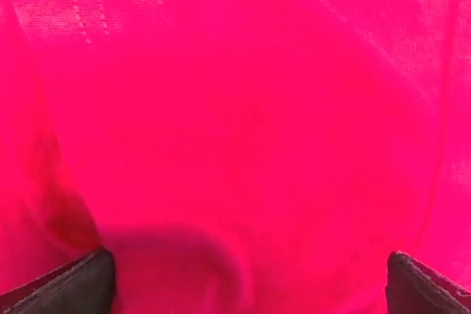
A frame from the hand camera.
Q1. Distance from the end of the fingers to the red tee near (270,83), please.
Options: 6.0 centimeters | 3.2 centimeters
A1. 6.0 centimeters

